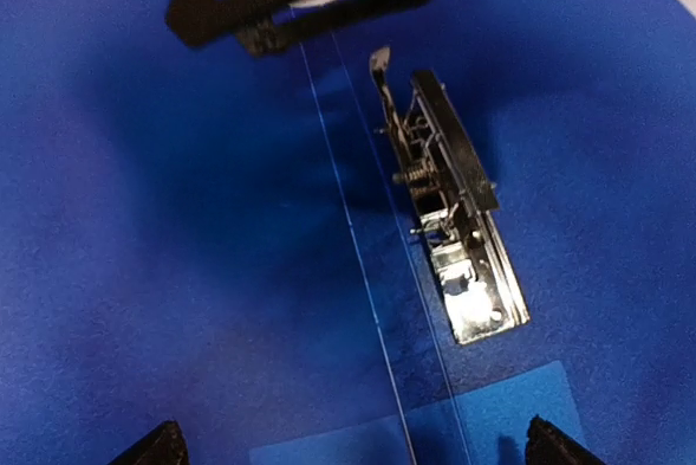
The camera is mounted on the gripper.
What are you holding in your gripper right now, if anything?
Nothing
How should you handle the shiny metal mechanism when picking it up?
Grip it gently by its solid sides and avoid bending the thin moving parts.
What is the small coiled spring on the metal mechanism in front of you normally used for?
Pushing parts back into place
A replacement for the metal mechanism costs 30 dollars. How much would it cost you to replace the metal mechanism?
30 dollars
From the wrist camera view, is the clip @ <453, 227> on the gripper's left side? Answer yes or no.
no
